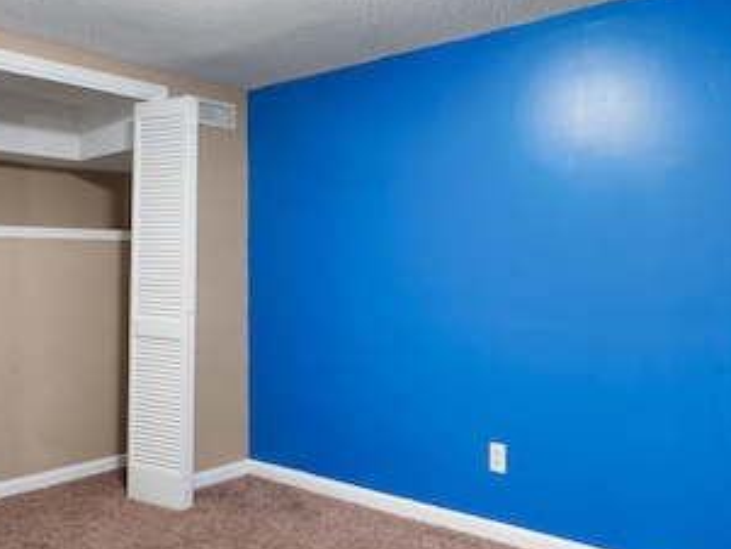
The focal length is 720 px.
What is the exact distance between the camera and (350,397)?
3712mm

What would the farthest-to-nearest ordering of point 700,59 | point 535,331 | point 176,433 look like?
point 176,433 → point 535,331 → point 700,59

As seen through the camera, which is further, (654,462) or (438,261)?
(438,261)

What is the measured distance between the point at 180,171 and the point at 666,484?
259 centimetres

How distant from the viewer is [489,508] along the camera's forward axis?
318 cm

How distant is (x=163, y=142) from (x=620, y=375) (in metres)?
2.43

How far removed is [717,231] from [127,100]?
3009 millimetres

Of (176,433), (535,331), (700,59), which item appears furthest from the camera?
(176,433)

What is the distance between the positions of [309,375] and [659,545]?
1.93 m

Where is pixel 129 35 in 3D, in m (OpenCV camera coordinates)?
(-1.06, -1.08, 3.30)

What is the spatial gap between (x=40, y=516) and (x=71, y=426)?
2.27ft

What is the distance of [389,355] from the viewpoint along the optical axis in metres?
3.55

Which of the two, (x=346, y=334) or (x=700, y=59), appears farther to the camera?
(x=346, y=334)

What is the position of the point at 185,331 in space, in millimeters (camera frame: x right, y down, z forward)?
(-877, 280, 3585)

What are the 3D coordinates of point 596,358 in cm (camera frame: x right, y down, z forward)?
(93, 34, 286)

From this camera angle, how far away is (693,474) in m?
2.61

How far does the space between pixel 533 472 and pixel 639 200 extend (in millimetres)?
1219

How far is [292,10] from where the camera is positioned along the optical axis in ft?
9.67

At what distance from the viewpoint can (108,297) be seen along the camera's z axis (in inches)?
169

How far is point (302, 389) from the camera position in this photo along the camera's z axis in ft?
13.0

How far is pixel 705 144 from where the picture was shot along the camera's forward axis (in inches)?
101

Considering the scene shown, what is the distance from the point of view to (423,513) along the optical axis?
339 cm

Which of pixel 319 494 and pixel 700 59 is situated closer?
pixel 700 59
